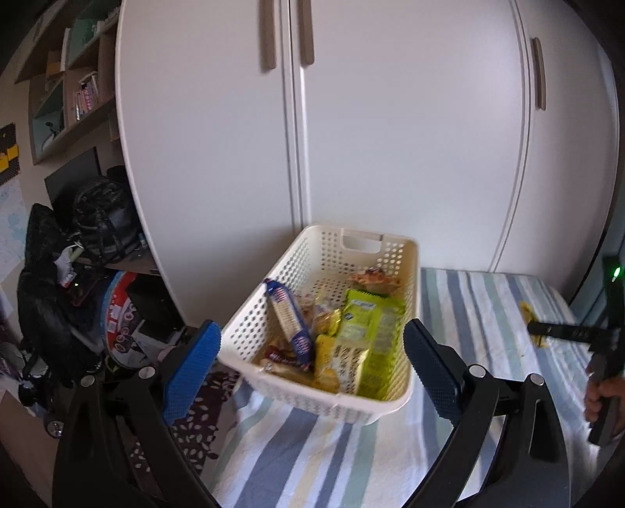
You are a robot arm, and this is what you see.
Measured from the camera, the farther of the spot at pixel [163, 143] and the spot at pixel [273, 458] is the spot at pixel [163, 143].
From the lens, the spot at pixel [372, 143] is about 35.0 centimetres away.
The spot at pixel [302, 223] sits 45.1 centimetres from the camera.
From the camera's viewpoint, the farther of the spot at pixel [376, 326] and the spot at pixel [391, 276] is the spot at pixel [391, 276].
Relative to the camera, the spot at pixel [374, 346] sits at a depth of 23.4 centimetres.
